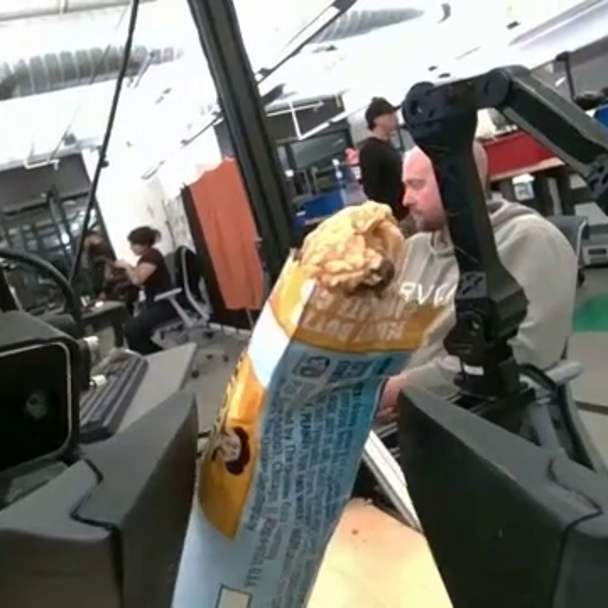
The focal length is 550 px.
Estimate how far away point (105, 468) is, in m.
0.07
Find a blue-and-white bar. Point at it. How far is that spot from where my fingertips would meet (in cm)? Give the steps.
Where the fingertips would meet: pixel (293, 404), depth ≈ 11.0 cm
Blue-and-white bar: pixel (279, 421), depth ≈ 9.0 cm
Ahead = object depth - fingertip depth = 9.0 - 11.0 = -2.0 cm
Right of the fingertips ≈ -0.4 cm
Down from the fingertips ≈ -0.1 cm
Total distance = √(ahead² + right² + down²) = √((-2.0)² + (-0.4)² + (-0.1)²) = 2.0 cm
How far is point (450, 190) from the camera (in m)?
0.64
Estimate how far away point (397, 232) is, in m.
0.09
